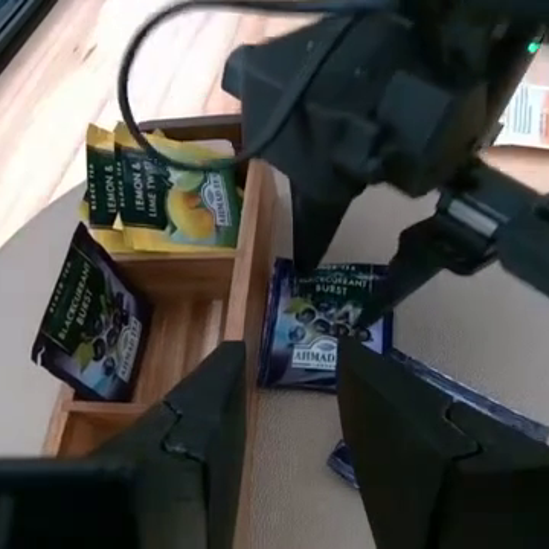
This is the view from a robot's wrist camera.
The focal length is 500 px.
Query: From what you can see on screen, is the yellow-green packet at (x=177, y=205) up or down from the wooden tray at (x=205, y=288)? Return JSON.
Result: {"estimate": "up"}
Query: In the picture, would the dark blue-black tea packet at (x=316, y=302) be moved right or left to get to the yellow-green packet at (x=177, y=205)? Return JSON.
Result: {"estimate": "left"}
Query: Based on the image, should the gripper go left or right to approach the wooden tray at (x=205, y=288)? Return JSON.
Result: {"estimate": "left"}
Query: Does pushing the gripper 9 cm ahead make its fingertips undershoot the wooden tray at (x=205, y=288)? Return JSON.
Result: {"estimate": true}
